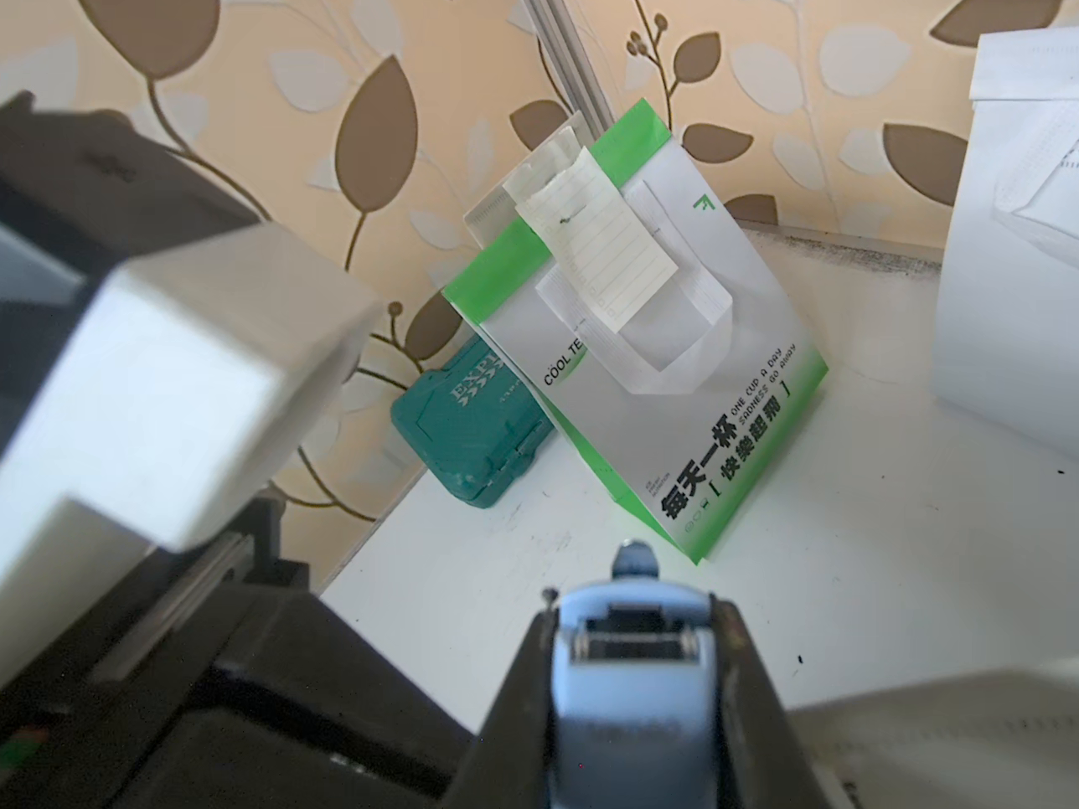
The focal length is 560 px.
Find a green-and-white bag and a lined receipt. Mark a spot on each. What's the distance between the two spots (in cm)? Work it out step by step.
Green-and-white bag: pixel (647, 325), depth ~ 41.2 cm
Lined receipt: pixel (613, 262), depth ~ 40.2 cm
Gap across the image ~ 4.8 cm
Depth gap = 41.2 - 40.2 = 1.0 cm
Straight-line distance = sqrt(gap across the image**2 + depth gap**2) = sqrt(4.8**2 + 1.0**2) = 4.9 cm
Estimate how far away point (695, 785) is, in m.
0.06
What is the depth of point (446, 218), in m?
0.67
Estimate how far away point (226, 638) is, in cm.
11.9
